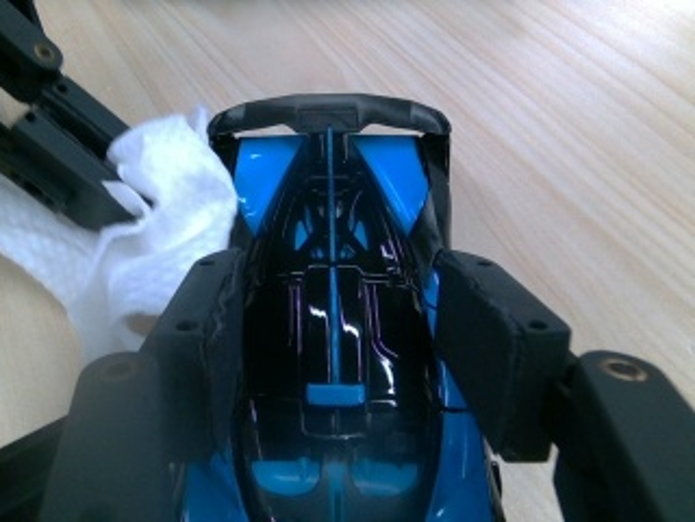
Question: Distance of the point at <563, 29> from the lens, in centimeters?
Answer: Approximately 22.1 cm

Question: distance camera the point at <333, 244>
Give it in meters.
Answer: Approximately 0.099 m

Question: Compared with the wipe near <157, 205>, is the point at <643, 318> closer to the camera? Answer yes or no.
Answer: No

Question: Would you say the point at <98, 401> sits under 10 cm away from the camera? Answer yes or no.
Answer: Yes

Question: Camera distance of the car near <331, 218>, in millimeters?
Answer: Approximately 104 mm

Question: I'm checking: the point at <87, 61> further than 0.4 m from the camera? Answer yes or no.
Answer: No

